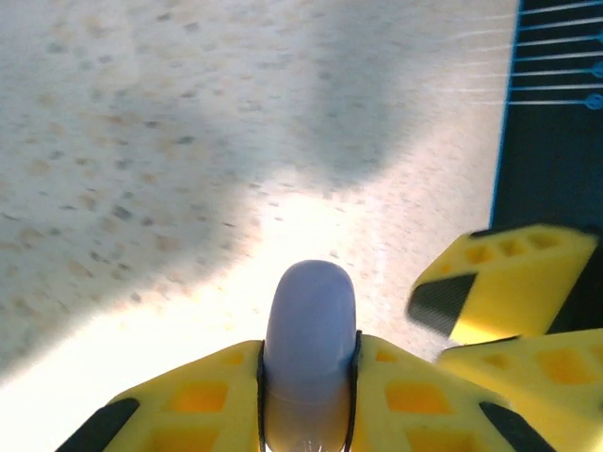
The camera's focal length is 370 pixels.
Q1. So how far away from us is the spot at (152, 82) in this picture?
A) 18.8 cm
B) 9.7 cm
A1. B

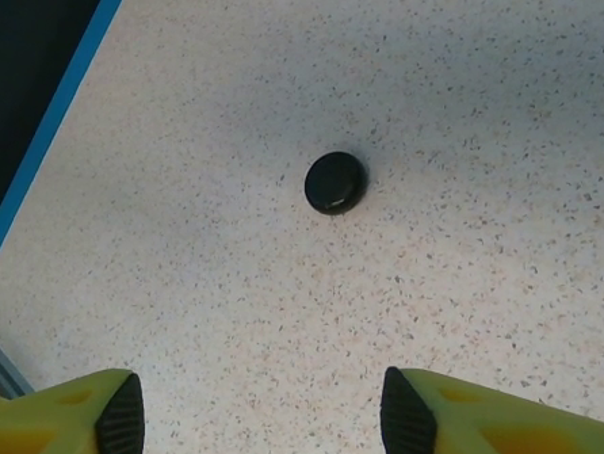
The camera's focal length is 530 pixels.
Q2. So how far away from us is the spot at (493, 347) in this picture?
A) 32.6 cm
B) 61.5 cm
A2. A

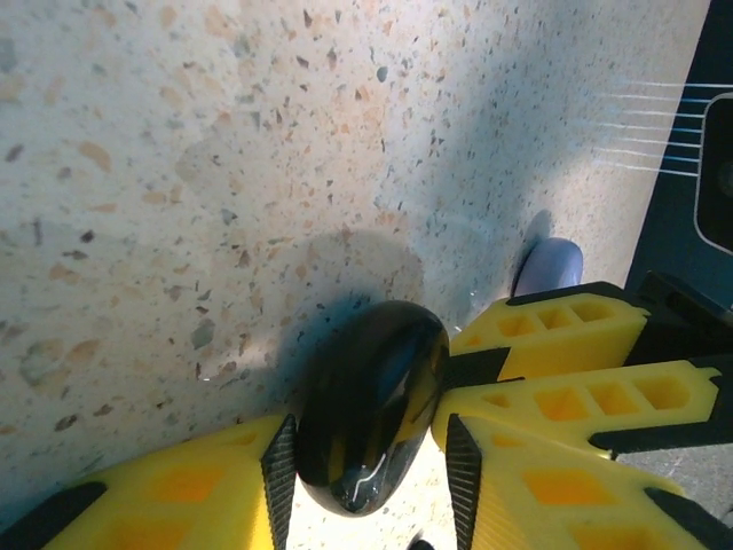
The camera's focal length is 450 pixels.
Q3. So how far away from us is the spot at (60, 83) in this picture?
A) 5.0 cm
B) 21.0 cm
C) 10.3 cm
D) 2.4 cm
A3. A

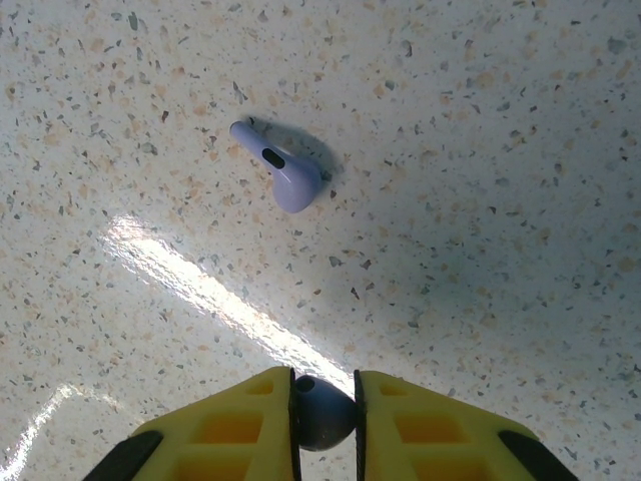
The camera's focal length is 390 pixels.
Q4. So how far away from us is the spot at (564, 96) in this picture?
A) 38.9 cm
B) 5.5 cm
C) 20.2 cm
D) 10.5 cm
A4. D

